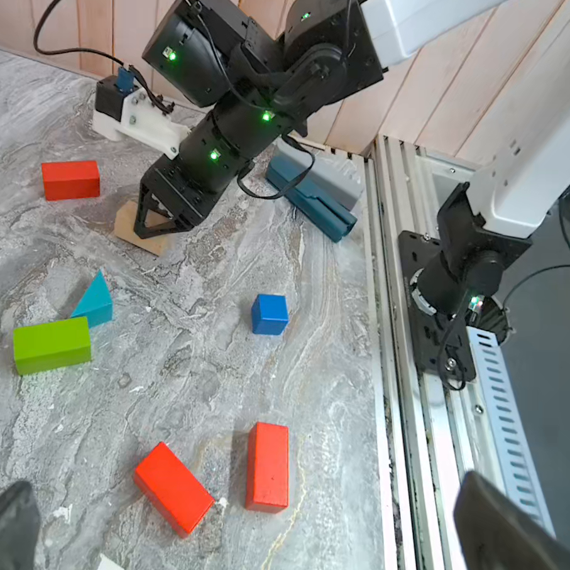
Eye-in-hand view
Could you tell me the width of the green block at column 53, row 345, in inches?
Best guess: 1.4 in.

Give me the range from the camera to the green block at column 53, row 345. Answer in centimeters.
Roughly 35.7 cm.

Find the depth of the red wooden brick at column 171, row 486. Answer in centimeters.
I'd estimate 31.8 cm.

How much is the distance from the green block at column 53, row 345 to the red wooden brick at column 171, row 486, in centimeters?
About 14.5 cm apart.

